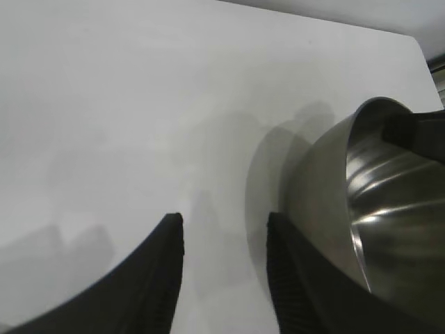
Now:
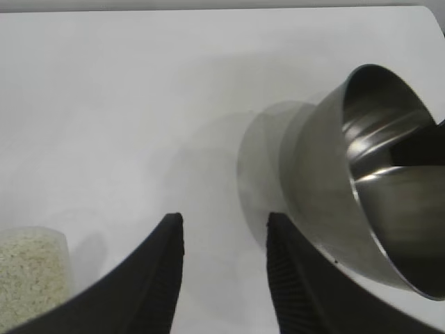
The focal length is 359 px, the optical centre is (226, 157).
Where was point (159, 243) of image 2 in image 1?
on the gripper
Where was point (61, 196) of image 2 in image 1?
[16, 236]
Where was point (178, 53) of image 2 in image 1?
[181, 53]
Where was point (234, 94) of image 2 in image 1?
[243, 111]
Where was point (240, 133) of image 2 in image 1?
[249, 159]
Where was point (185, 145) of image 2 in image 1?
[187, 169]
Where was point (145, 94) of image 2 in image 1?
[140, 99]
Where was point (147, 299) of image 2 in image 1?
on the gripper
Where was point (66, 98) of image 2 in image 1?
[34, 93]
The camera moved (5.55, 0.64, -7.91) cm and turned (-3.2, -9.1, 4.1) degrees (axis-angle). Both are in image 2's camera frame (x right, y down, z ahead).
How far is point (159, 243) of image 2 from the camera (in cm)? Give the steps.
In image 1: it moves with the camera, so can't triangulate
Depth by eye ≈ 9.6 cm
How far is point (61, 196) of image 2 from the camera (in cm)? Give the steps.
In image 1: (16, 236)
Lens distortion: small
With the camera's turn undone = (16, 236) rotated by (3.2, 9.1, -4.1) degrees = (93, 222)
Parallax in x = 93 - 61 = 32 px
Pixels from centre = 93 - 226 = -133 px
Depth = (focal length · move right - pixels from centre · move ahead) / parallax = (359 · 5.55 - (-133) · (-7.91)) / 32 = (1992.45 - 1052.03) / 32 = 940.42 / 32 = 29.4 cm
